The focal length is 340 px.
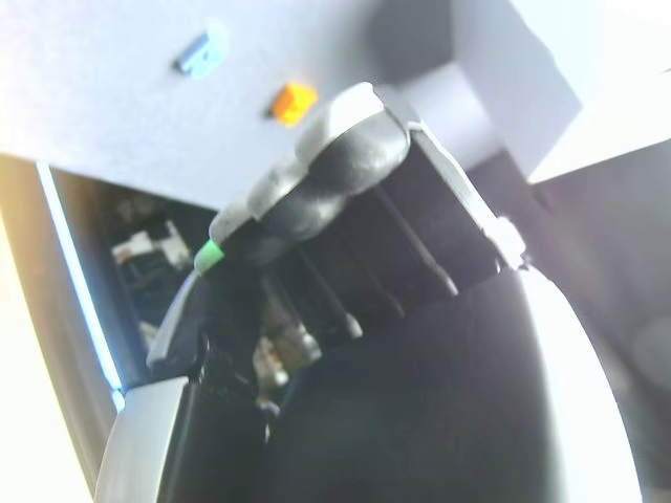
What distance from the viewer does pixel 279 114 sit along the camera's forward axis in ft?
1.078

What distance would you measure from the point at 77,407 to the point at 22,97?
368mm

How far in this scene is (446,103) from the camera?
0.477 meters

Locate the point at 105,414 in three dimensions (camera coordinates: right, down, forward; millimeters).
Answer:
(-327, 190, 440)

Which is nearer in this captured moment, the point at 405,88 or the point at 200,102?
the point at 200,102

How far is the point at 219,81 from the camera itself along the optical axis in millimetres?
277

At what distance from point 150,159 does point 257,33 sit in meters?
0.157

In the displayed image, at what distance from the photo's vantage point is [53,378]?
40.6cm

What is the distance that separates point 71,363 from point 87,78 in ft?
1.213

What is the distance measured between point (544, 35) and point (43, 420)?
23.27 inches

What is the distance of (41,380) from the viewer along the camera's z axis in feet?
1.293

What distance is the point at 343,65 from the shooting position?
12.77 inches

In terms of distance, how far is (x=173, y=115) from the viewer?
28.9 cm

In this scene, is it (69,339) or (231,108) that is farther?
(69,339)

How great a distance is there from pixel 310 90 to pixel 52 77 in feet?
0.644

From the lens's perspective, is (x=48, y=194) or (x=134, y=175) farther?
(x=48, y=194)

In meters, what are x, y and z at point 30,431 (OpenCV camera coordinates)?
(-0.361, 0.180, 0.368)

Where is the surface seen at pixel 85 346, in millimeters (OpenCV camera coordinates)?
(-364, 105, 454)

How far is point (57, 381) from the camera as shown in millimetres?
408

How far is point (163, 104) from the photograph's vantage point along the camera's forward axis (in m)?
0.274

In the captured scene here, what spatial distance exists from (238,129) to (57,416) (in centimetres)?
39.2
